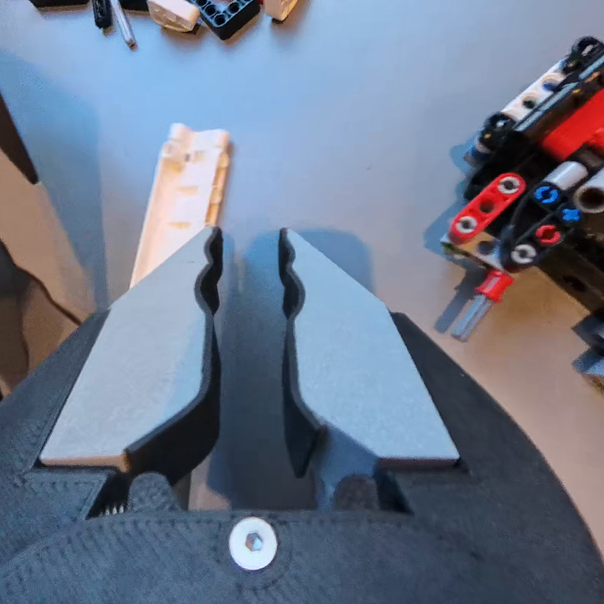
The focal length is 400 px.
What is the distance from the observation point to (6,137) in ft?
0.371

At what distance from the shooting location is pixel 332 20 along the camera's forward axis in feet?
0.542

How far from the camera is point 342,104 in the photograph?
159mm

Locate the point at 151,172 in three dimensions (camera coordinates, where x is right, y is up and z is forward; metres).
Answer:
(-0.071, 0.060, 0.168)

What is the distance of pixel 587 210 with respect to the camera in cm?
10.7

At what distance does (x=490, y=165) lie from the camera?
0.133 metres

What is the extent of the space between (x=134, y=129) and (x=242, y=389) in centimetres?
13.0

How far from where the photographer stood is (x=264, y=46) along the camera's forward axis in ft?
0.552

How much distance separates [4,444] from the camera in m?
0.061

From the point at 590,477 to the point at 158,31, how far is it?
0.245 meters

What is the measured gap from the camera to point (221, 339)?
0.502ft

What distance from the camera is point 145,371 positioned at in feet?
0.251

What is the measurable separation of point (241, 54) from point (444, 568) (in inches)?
7.54

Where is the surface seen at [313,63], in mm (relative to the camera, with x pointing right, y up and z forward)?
(2, 103, 164)

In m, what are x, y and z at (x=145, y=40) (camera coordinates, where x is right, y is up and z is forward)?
(-0.080, 0.132, 0.179)
